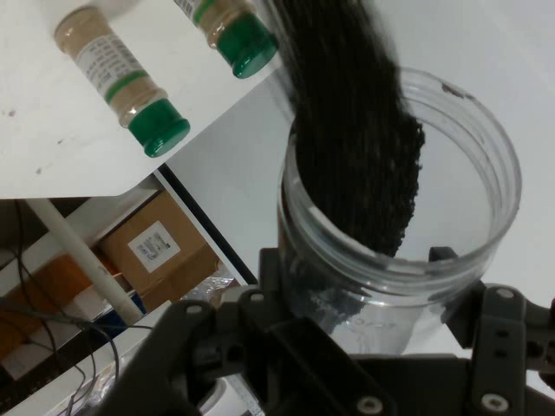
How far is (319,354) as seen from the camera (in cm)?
10.7

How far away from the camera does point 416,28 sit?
0.855 m

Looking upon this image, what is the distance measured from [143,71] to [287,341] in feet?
0.916

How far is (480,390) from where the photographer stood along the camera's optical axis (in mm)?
99

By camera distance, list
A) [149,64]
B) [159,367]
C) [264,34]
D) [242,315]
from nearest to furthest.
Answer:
[159,367] < [242,315] < [264,34] < [149,64]

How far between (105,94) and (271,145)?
0.652 metres

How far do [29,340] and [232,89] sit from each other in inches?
35.05

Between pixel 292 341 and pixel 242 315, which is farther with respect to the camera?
pixel 242 315

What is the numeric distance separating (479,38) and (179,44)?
0.532 m

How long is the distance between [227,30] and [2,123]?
19.4 centimetres

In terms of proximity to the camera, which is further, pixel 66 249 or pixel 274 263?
pixel 66 249

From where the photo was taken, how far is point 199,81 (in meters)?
0.595

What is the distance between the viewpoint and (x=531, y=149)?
2.742 ft

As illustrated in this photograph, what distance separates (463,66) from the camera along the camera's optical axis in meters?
0.843

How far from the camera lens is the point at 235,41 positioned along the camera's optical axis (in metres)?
0.321

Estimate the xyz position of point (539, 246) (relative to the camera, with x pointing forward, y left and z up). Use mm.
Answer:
(887, -438, -65)

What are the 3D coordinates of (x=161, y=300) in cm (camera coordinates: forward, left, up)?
(129.5, 28.7, -22.9)

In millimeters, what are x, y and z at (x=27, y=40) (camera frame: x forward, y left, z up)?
(331, 157, 105)

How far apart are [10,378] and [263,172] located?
0.817m

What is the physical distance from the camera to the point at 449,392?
106 millimetres

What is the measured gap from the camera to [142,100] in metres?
0.338

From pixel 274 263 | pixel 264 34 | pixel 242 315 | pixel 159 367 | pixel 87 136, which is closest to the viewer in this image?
pixel 159 367
